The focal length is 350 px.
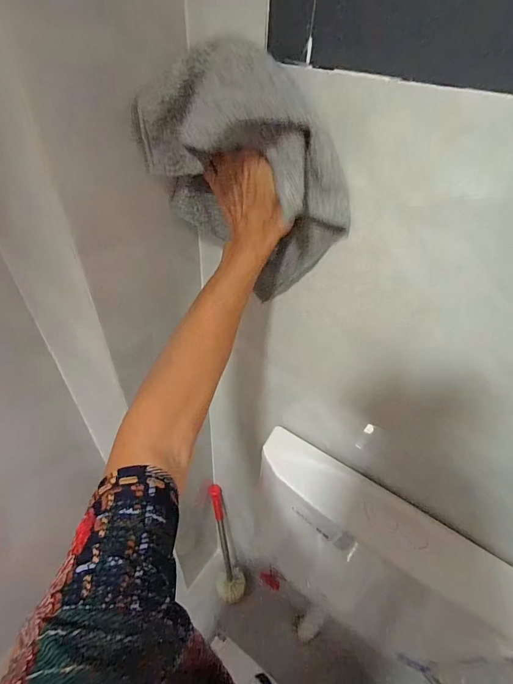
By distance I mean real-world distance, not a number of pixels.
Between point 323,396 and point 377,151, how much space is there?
0.956 ft

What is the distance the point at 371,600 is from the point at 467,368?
2.885 ft

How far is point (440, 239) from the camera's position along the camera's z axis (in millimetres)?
275

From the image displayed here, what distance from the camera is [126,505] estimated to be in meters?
0.23

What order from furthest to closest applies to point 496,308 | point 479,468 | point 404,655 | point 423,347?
point 404,655
point 479,468
point 423,347
point 496,308

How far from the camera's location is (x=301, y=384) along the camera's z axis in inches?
18.34

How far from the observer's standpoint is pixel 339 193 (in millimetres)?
286

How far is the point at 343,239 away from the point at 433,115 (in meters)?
0.11

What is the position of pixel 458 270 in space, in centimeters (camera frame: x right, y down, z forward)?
(16.0, -5.6, 28.0)

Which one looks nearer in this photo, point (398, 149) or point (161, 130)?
point (398, 149)

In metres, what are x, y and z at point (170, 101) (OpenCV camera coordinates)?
(-0.069, -0.195, 0.285)

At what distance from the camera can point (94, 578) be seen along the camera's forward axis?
19.6 centimetres

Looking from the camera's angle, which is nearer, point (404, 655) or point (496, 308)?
point (496, 308)

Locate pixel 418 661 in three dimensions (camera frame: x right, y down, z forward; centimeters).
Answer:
(38.4, 75.8, 84.0)

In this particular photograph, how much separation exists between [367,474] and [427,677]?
720 mm

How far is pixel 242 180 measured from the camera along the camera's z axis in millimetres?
308

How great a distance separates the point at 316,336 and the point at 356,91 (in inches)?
9.00

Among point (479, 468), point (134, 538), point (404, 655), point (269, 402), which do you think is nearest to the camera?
point (134, 538)

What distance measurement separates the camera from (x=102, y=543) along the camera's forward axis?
211 millimetres

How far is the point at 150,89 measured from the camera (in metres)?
0.28

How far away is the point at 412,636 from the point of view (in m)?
0.86

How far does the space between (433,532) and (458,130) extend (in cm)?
44.2

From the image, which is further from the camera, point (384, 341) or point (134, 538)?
point (384, 341)
